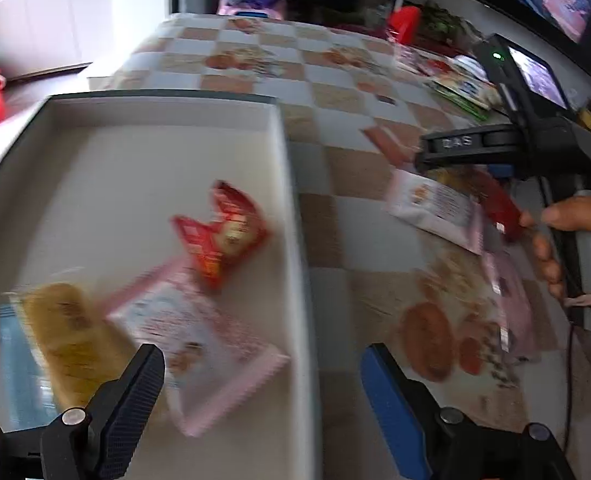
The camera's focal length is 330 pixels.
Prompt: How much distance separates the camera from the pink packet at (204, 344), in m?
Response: approximately 0.139 m

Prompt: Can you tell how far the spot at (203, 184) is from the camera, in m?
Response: approximately 0.228 m

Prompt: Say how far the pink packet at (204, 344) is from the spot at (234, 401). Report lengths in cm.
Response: approximately 2.9 cm

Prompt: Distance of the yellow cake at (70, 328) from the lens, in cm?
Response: approximately 12.3 cm

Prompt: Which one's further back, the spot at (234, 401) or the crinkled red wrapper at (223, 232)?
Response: the crinkled red wrapper at (223, 232)

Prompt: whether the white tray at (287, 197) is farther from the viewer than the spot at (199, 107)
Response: no

